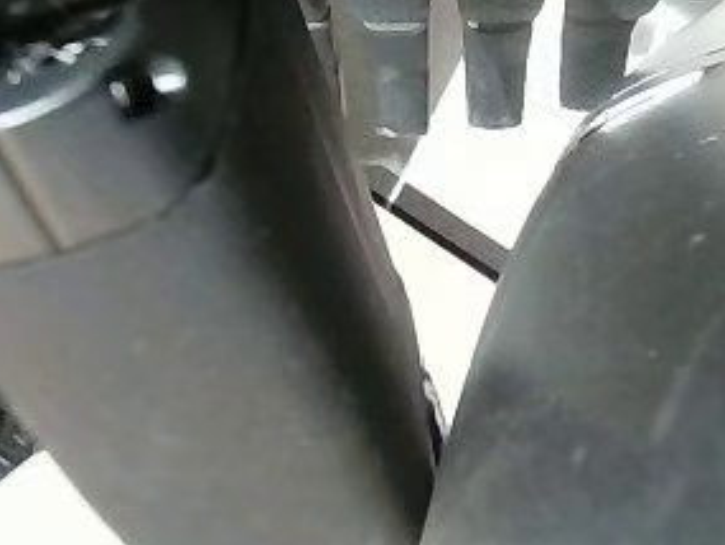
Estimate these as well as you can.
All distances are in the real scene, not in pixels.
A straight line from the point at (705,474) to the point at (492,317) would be 26 mm long.
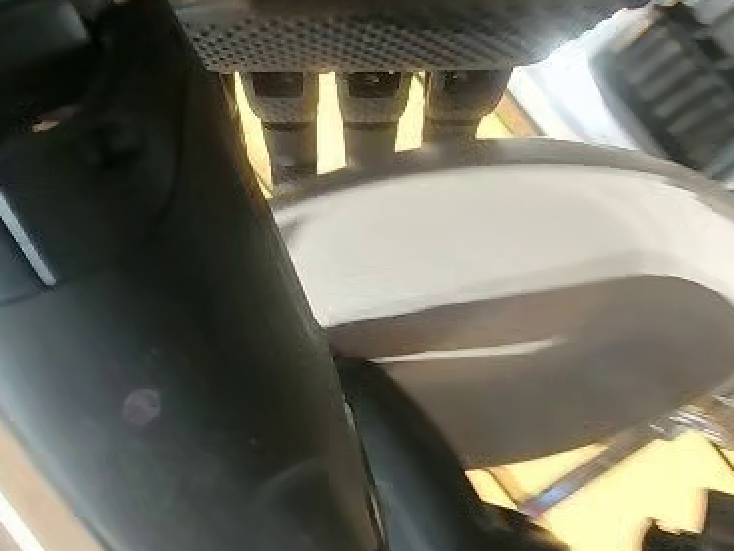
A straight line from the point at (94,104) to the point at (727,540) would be 261 mm long.
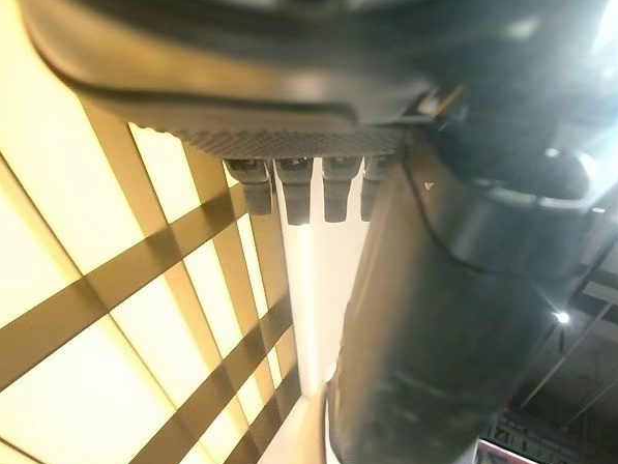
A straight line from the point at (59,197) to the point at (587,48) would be 192 mm long.
